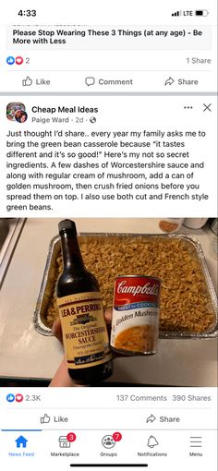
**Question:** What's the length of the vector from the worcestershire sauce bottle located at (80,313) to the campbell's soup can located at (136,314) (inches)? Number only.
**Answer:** 2.9

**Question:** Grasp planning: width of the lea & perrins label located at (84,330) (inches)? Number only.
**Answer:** 2.1

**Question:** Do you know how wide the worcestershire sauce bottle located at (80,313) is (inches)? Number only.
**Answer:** 2.2

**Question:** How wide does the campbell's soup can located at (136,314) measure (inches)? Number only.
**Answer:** 2.3

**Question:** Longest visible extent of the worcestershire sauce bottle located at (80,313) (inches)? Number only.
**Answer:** 8.3

